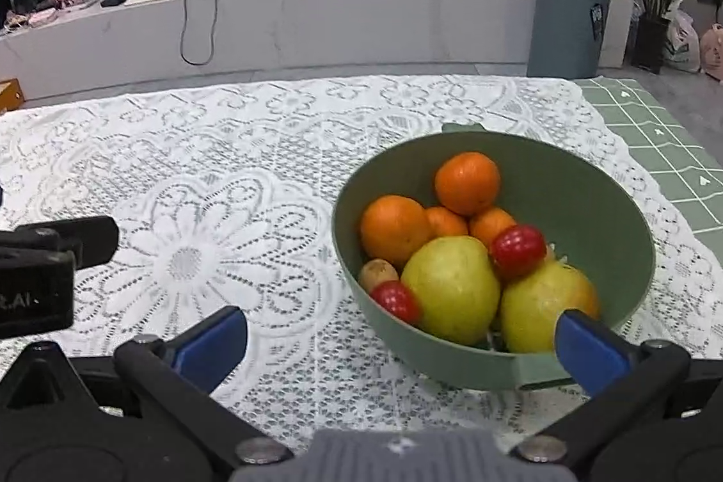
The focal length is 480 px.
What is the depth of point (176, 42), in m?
1.523
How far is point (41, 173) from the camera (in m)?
0.454
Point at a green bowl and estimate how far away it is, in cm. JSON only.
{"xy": [554, 190], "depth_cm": 34.9}
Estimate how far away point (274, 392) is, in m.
0.273
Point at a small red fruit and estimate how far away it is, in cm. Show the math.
Position in the image: (518, 248)
Edges: (492, 261), (545, 239)
Apparent size = √((545 - 492)² + (261 - 239)²) = 57 px
True size ≈ 3.5 cm
Distance = focal length × true size / apparent size = 480 × 3.5 / 57 = 29.5 cm
